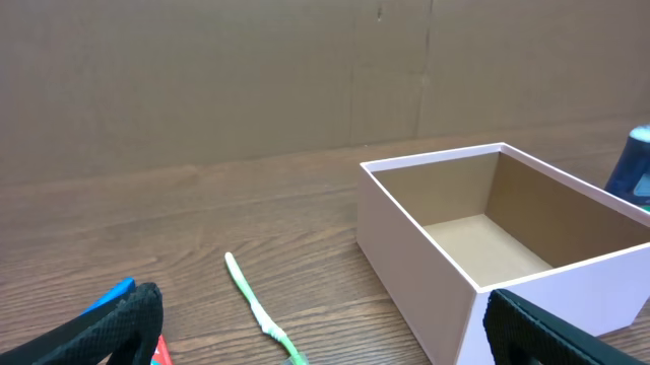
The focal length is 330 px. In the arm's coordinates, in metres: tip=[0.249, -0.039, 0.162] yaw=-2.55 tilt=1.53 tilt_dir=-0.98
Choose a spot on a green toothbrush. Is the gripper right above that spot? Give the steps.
Green toothbrush: at (271, 329)
Where the gripper would land: below the picture
Offset right in the picture ~ -0.045 m
Offset up in the picture ~ 0.117 m
Picture right, in the arm's axes = (cos(yaw), sin(yaw)) = (cos(-2.55), sin(-2.55)) = (-0.830, -0.558)
Picture up, in the arm's axes = (-sin(yaw), cos(yaw)) = (0.558, -0.830)
Move = offset right * picture right + offset up * picture up = -0.045 * (-0.830, -0.558) + 0.117 * (0.558, -0.830) = (0.103, -0.072) m
Target = tip + move = (0.249, -0.039) + (0.103, -0.072) = (0.352, -0.111) m
Length of the move = sqrt(0.103**2 + (-0.072)**2) = 0.126 m
Lined up (within 0.02 m)? 0.126 >= 0.02, so no
